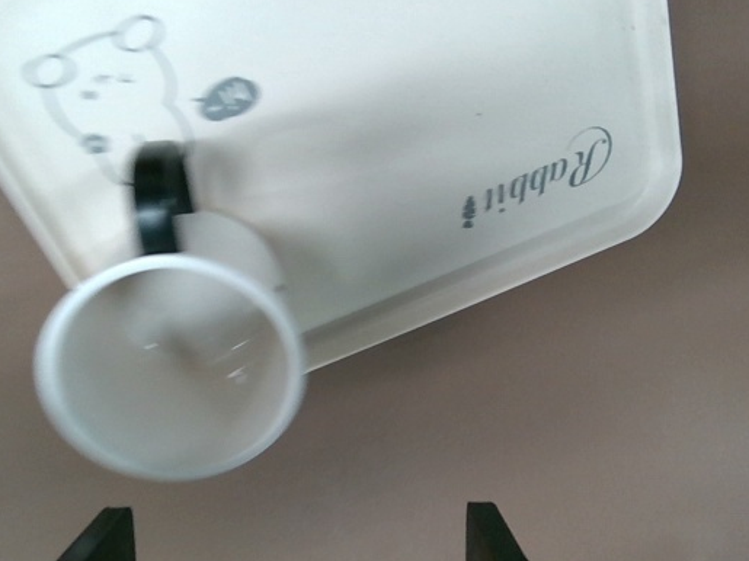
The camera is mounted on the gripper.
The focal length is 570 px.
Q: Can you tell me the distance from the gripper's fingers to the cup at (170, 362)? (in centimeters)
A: 14.3 cm
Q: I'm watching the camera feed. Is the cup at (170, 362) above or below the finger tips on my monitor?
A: above
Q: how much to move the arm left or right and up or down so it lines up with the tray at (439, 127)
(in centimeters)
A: 5.9 cm right / 13.8 cm up
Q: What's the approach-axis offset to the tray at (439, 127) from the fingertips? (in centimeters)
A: 12.1 cm
